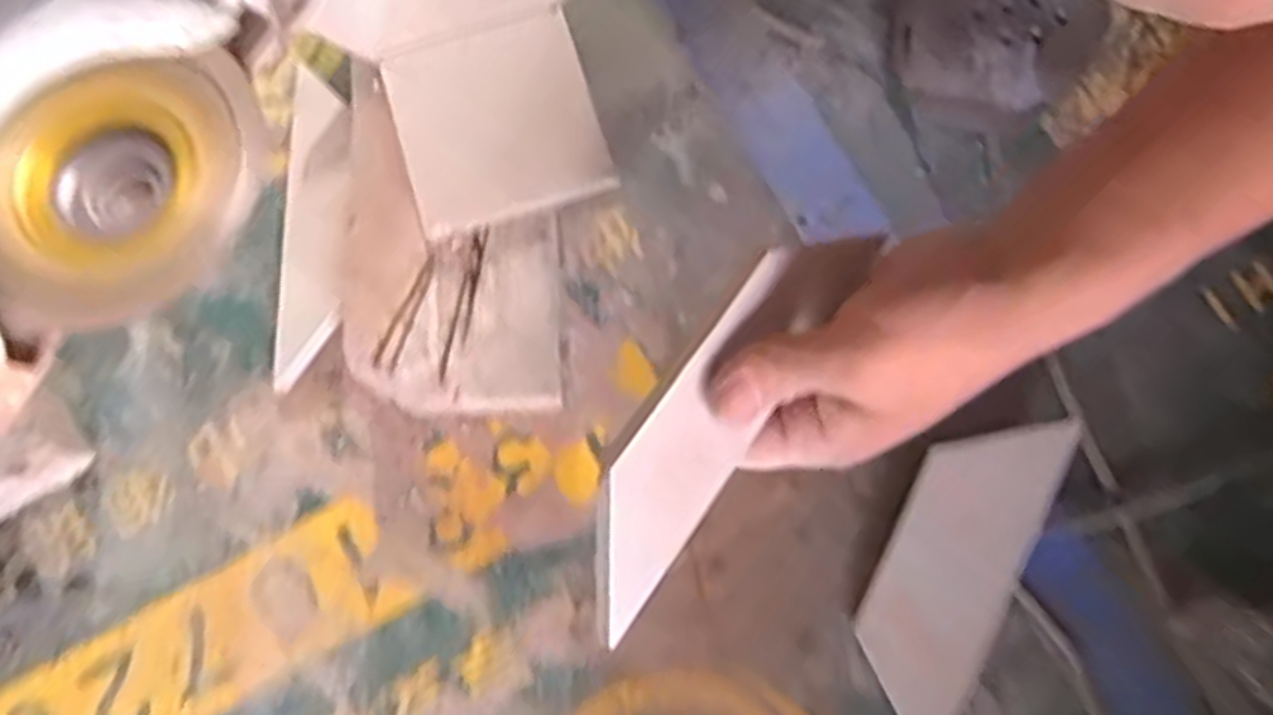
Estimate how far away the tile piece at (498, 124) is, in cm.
49.5
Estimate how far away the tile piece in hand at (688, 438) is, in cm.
34.9
